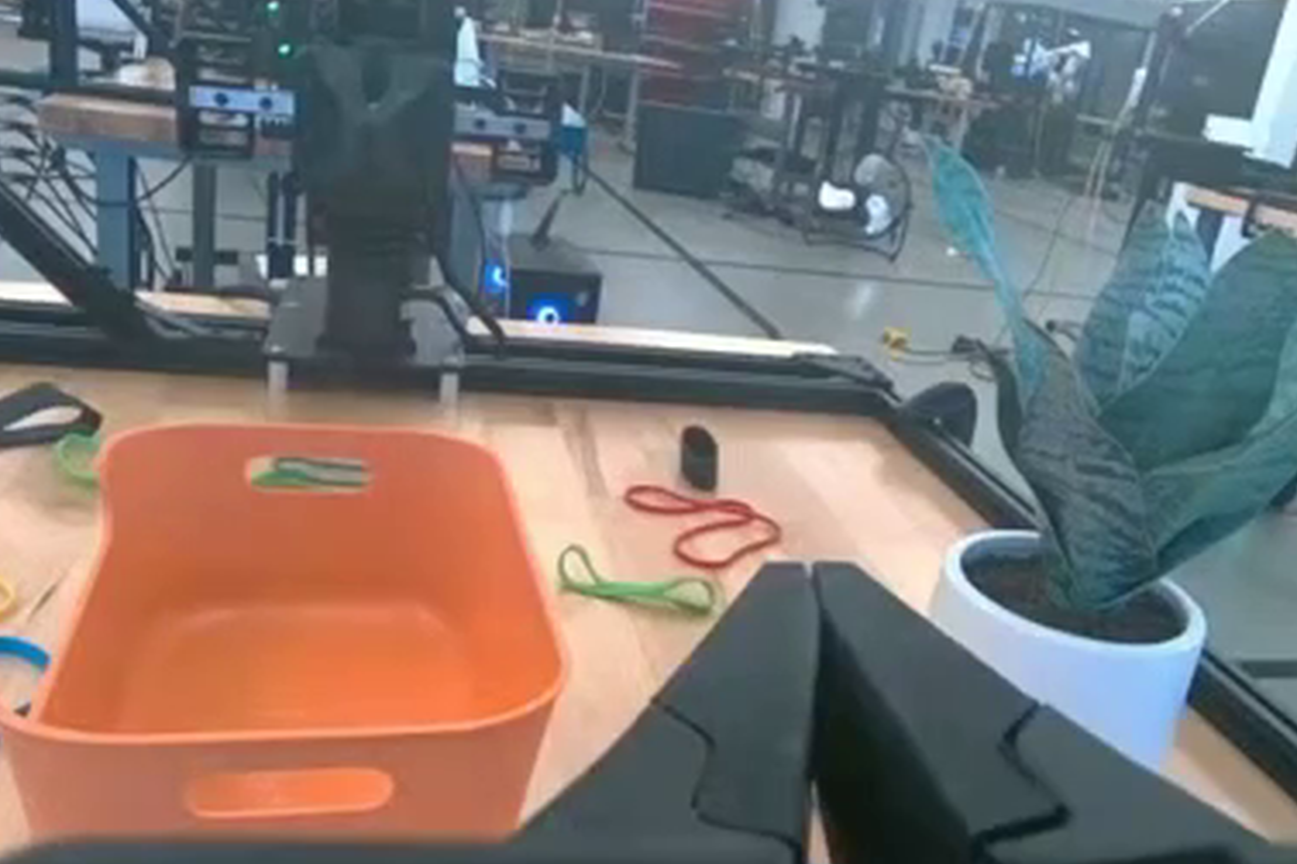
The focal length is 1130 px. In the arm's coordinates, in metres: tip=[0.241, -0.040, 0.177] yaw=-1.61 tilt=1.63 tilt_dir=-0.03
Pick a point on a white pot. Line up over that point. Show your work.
White pot: pixel (1116, 683)
Where the gripper would land: below the picture
Gap right in the picture ≈ 0.154 m
Gap up in the picture ≈ 0.247 m
Picture right, in the arm's axes = (cos(yaw), sin(yaw)) = (cos(-1.61), sin(-1.61)) = (-0.039, -0.999)
Picture up, in the arm's axes = (-sin(yaw), cos(yaw)) = (0.999, -0.039)
Move = gap right × picture right + gap up × picture up = 0.154 × (-0.039, -0.999) + 0.247 × (0.999, -0.039) = (0.241, -0.163) m
Target = tip + move = (0.241, -0.040) + (0.241, -0.163) = (0.482, -0.203) m
Distance to move = √(0.241² + (-0.163)²) = 0.291 m
Lined up already (within 0.02 m)? 0.291 ≥ 0.02, so no
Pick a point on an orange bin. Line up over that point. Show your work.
Orange bin: pixel (304, 676)
Where the gripper would land: below the picture
Gap right in the picture ≈ -0.130 m
Gap up in the picture ≈ 0.276 m
Picture right, in the arm's axes = (cos(yaw), sin(yaw)) = (cos(-1.61), sin(-1.61)) = (-0.039, -0.999)
Picture up, in the arm's axes = (-sin(yaw), cos(yaw)) = (0.999, -0.039)
Move = gap right × picture right + gap up × picture up = -0.130 × (-0.039, -0.999) + 0.276 × (0.999, -0.039) = (0.281, 0.119) m
Target = tip + move = (0.241, -0.040) + (0.281, 0.119) = (0.522, 0.079) m
Distance to move = √(0.281² + 0.119²) = 0.305 m
Lined up already (within 0.02 m)? 0.305 ≥ 0.02, so no
